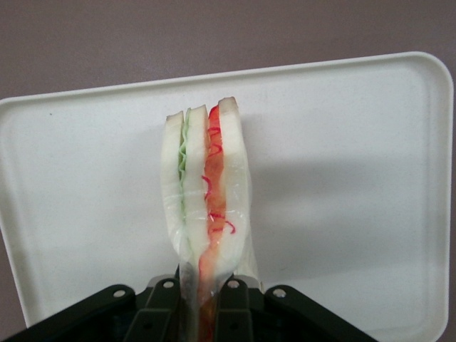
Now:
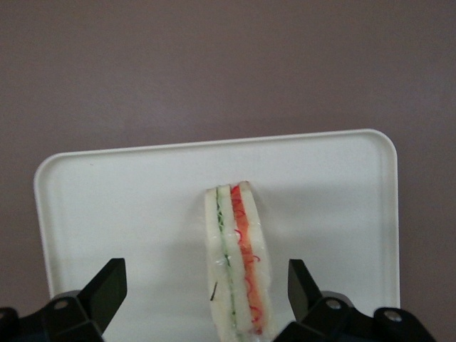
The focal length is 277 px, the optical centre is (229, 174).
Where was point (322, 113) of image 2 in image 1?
[349, 35]
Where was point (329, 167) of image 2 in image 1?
[358, 108]
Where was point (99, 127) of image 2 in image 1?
[56, 66]
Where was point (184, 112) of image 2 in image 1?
[164, 40]
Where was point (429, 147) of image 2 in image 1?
out of view
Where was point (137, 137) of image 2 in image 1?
[106, 77]
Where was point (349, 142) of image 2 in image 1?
[386, 73]
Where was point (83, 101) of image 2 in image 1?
[30, 30]
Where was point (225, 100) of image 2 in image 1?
[218, 21]
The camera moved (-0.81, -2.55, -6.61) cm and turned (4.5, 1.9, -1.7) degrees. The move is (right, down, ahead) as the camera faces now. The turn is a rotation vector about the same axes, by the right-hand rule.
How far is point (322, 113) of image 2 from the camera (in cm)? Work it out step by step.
In image 1: (349, 35)
Lens distortion: small
With the camera's turn undone = (349, 35) rotated by (-4.5, -1.9, 1.7) degrees = (338, 66)
Parallax in y = 66 − 113 = -47 px
Pixels from centre = 66 − 174 = -108 px
Depth = (focal length × move down − pixels from centre × move ahead) / parallax = (277 × (-2.55) − (-108) × (-6.61)) / (-47) = (-706.35 − 713.88) / (-47) = -1420.23 / (-47) = 30.2 cm
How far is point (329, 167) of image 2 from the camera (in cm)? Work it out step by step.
In image 1: (358, 108)
Lens distortion: small
With the camera's turn undone = (358, 108) rotated by (-4.5, -1.9, 1.7) degrees = (347, 135)
Parallax in y = 135 − 167 = -32 px
Pixels from centre = 135 − 174 = -39 px
Depth = (focal length × move down − pixels from centre × move ahead) / parallax = (277 × (-2.55) − (-39) × (-6.61)) / (-32) = (-706.35 − 257.79) / (-32) = -964.14 / (-32) = 30.1 cm
